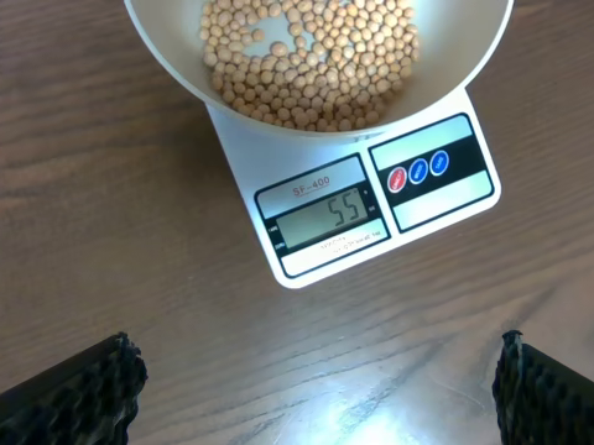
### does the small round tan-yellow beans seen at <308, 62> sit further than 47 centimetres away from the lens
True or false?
false

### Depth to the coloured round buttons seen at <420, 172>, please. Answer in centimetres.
24.5 centimetres

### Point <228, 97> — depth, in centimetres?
22.5 centimetres

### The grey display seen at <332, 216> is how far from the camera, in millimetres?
242 millimetres

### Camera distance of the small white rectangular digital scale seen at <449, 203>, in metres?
0.247 metres

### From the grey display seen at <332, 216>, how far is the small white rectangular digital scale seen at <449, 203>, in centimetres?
7.5 centimetres

